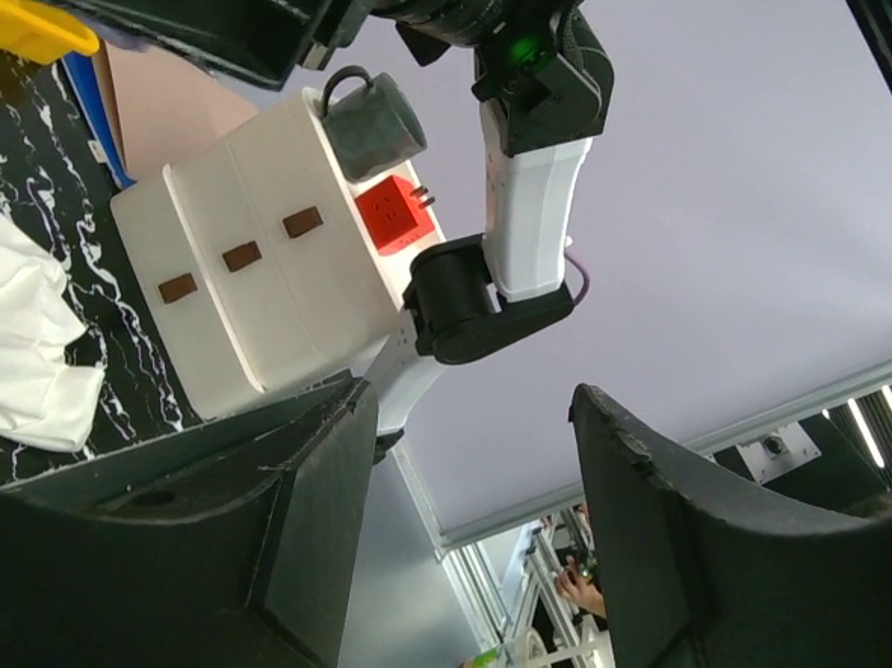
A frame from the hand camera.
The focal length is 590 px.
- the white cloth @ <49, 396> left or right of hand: left
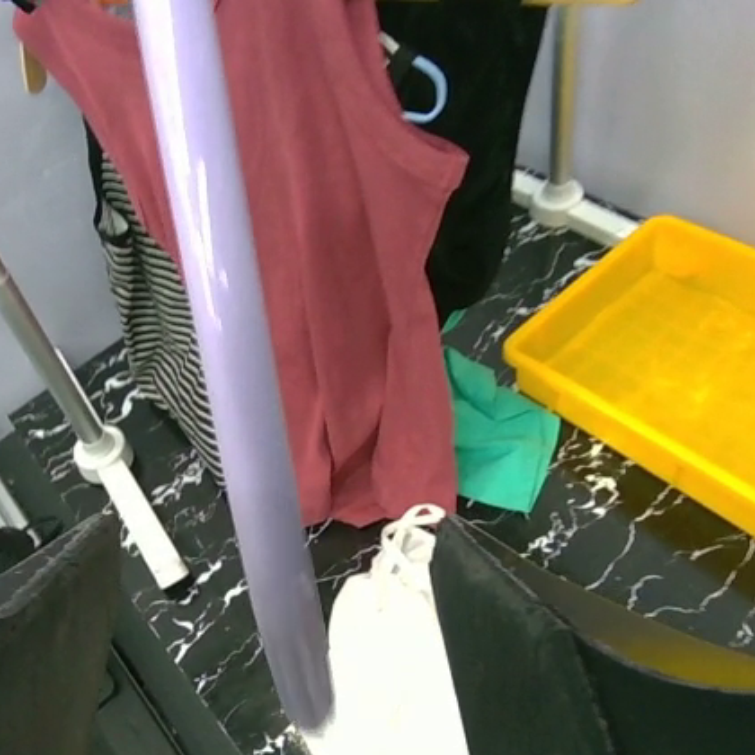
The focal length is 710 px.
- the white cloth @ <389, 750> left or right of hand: right
